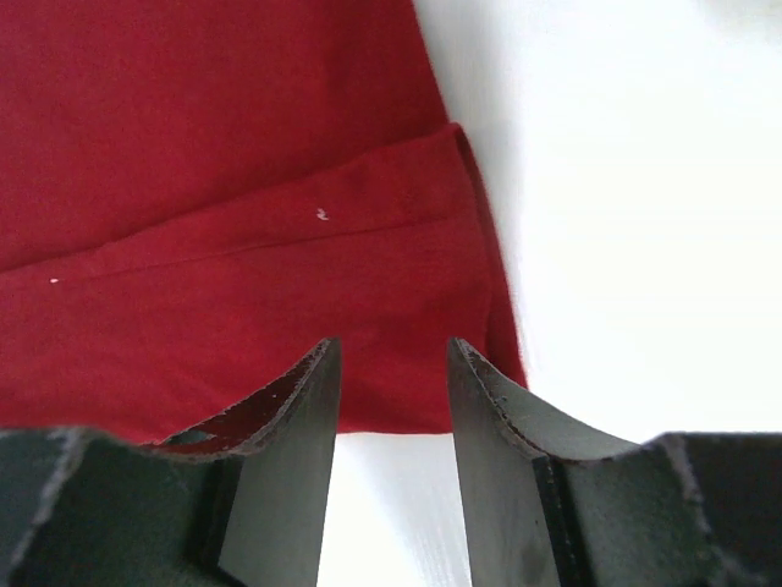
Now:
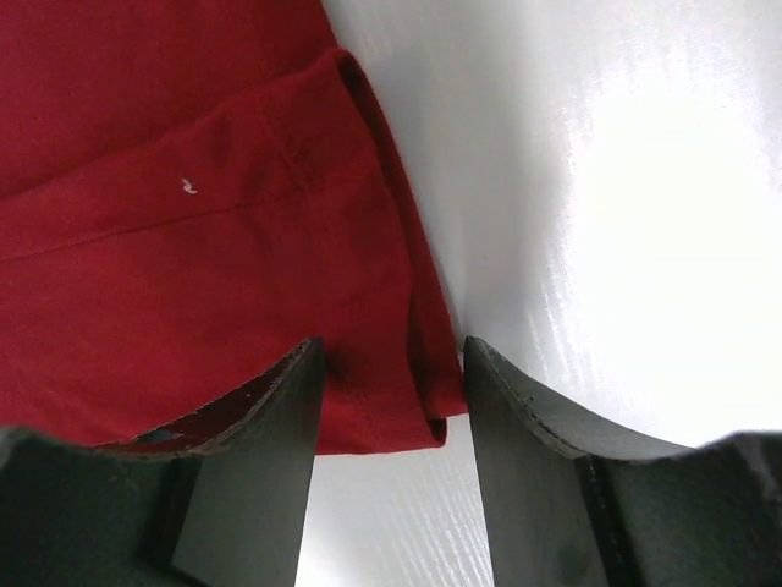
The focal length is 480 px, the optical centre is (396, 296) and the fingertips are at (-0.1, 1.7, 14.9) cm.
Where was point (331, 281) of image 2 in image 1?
[426, 295]
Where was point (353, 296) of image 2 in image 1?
[442, 305]
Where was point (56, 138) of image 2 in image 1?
[224, 174]
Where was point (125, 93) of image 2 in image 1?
[282, 144]
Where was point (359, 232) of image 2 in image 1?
[452, 258]
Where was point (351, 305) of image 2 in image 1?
[439, 311]
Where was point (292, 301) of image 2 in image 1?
[392, 309]
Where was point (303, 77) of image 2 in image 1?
[427, 141]
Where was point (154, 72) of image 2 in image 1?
[307, 131]
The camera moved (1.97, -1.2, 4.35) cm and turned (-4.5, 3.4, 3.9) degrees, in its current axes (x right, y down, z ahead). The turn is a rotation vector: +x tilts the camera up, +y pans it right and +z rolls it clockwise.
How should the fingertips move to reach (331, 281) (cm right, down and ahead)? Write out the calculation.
In image 1: (426, 295)
Lens distortion: small
Without the rotation = (426, 295) rotated by (4.5, -3.4, -3.9) degrees = (396, 256)
Disparity in x = 396 − 331 = 65 px
Pixels from centre = 396 − 396 = 0 px
Depth = (focal length × move right − pixels from centre × move ahead) / disparity = (480 × 1.97 − 0 × 4.35) / 65 = (945.6 − 0) / 65 = 945.6 / 65 = 14.5 cm
Right of the camera = (x − centre x) × depth / focal length = (331 − 396) × 14.5 / 480 = -2.0 cm
Down from the camera = (y − centre y) × depth / focal length = (281 − 296) × 14.5 / 480 = -0.5 cm
From the fingertips = (right, down, depth) − fingertips = (-2.0, -0.5, 14.5) − (-0.1, 1.7, 14.9) = (-1.9, -2.2, -0.4) cm
Between the fingers? maybe
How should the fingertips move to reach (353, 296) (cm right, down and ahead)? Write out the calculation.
In image 1: (442, 305)
Lens distortion: small
Without the rotation = (442, 305) rotated by (4.5, -3.4, -3.9) degrees = (413, 265)
Disparity in x = 413 − 353 = 60 px
Pixels from centre = 413 − 396 = 17 px
Depth = (focal length × move right − pixels from centre × move ahead) / disparity = (480 × 1.97 − 17 × 4.35) / 60 = (945.6 − 73.95) / 60 = 871.65 / 60 = 14.5 cm
Right of the camera = (x − centre x) × depth / focal length = (353 − 396) × 14.5 / 480 = -1.3 cm
Down from the camera = (y − centre y) × depth / focal length = (296 − 296) × 14.5 / 480 = 0.0 cm
From the fingertips = (right, down, depth) − fingertips = (-1.3, 0.0, 14.5) − (-0.1, 1.7, 14.9) = (-1.2, -1.7, -0.4) cm
Between the fingers? maybe
